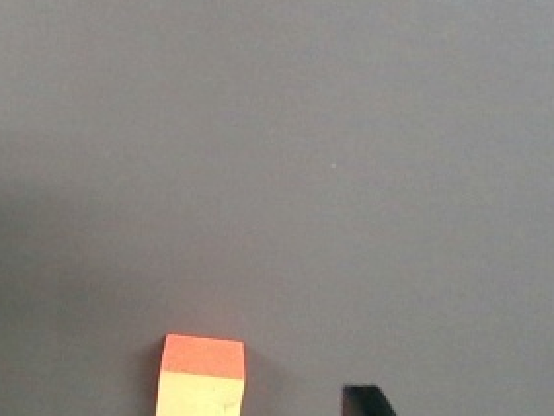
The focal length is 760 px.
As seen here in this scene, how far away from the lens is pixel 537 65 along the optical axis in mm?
562

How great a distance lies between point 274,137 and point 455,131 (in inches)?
5.14

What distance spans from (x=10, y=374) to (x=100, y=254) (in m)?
0.128

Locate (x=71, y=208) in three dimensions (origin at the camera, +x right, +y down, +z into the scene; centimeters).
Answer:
(-15.7, 0.0, 56.4)

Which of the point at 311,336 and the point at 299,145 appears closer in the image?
the point at 299,145

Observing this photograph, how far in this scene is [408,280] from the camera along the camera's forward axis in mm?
598

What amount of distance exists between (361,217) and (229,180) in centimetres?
10.3

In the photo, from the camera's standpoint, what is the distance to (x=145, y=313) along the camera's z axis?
591 millimetres

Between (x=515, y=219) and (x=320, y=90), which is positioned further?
(x=515, y=219)

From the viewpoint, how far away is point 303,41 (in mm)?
545

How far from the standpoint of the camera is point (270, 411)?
62.0cm

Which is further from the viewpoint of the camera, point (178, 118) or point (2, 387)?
point (2, 387)

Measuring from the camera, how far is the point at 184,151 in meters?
0.559

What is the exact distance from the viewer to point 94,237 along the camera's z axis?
22.51 inches

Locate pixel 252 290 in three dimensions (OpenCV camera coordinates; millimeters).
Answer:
(-20, 62, 592)

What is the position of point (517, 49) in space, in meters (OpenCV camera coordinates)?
(0.168, -0.113, 0.558)

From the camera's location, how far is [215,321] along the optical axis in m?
0.597

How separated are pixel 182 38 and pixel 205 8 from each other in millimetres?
27

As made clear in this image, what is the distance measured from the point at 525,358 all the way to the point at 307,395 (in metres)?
0.168

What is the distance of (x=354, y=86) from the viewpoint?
21.90 inches

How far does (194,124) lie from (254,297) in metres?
0.143
